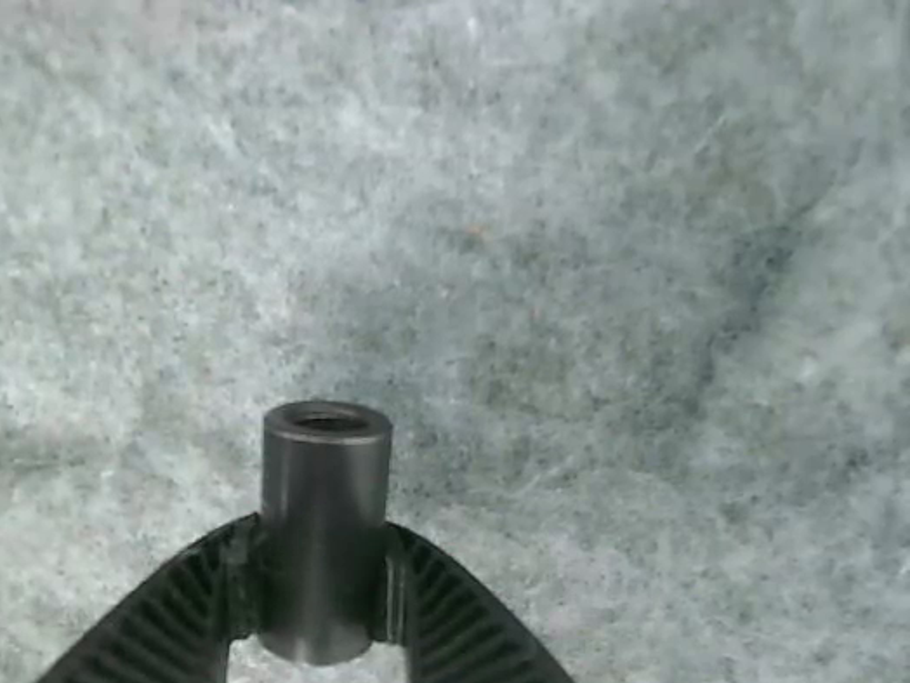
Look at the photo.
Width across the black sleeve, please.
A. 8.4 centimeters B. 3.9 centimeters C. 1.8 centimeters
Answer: C. 1.8 centimeters
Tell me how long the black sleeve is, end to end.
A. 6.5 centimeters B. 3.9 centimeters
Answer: B. 3.9 centimeters
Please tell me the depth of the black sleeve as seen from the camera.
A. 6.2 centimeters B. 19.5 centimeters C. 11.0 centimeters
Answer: C. 11.0 centimeters
